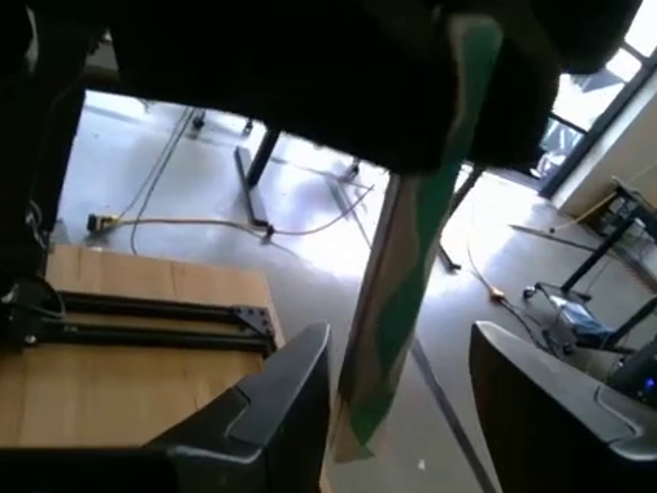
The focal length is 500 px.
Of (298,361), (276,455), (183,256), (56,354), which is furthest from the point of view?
(183,256)

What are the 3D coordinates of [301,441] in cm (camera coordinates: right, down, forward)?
(-0.4, 2.9, 7.6)

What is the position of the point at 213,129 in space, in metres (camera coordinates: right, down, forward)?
(-0.726, -0.741, 3.267)

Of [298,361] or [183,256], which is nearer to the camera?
[298,361]

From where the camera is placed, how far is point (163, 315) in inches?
29.52

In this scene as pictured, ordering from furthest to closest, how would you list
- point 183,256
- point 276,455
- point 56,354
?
point 183,256, point 56,354, point 276,455

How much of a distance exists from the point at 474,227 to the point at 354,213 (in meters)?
1.195

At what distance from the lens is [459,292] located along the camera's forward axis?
3075mm

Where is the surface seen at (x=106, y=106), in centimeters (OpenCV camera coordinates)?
(-123.1, -77.8, 289.1)

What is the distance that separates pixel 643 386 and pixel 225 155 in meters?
2.626

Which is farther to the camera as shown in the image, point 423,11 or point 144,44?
point 144,44

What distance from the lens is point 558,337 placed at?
3.020 m

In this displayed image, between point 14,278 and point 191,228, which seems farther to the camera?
point 191,228

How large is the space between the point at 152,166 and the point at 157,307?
2.052m

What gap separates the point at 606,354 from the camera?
3.103 meters

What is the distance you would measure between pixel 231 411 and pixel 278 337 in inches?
29.74

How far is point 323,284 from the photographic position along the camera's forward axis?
8.277 ft

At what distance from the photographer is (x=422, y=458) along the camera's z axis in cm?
194.0

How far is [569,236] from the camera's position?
478.4cm

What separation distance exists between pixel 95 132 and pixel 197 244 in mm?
891

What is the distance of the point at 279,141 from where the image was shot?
11.656ft

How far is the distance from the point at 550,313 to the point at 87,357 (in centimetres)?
315.5

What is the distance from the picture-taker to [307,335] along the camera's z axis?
0.094 m
